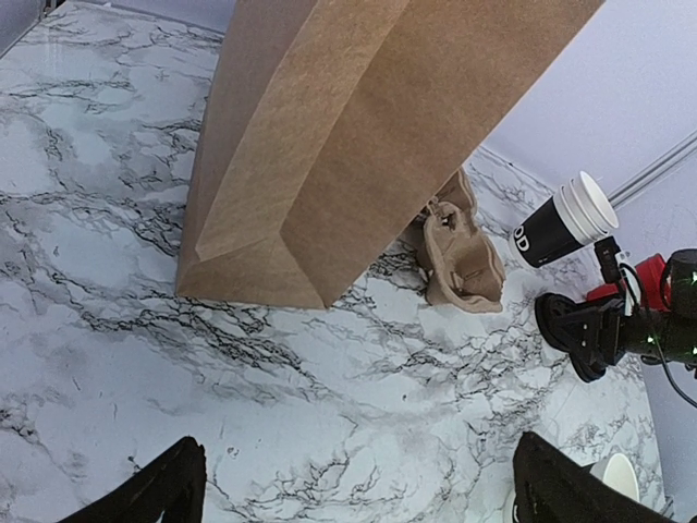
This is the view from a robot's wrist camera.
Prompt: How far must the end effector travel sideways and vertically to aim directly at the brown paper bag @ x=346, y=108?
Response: You point straight at the brown paper bag @ x=346, y=108 after moving 0.2 inches left and 3.5 inches up.

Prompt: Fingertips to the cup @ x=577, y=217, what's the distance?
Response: Measured from the fingertips, the cup @ x=577, y=217 is 16.6 inches away.

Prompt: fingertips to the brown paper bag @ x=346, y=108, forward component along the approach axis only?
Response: Along the gripper's pointing direction, the brown paper bag @ x=346, y=108 lies ahead of the fingertips by 4.6 inches.

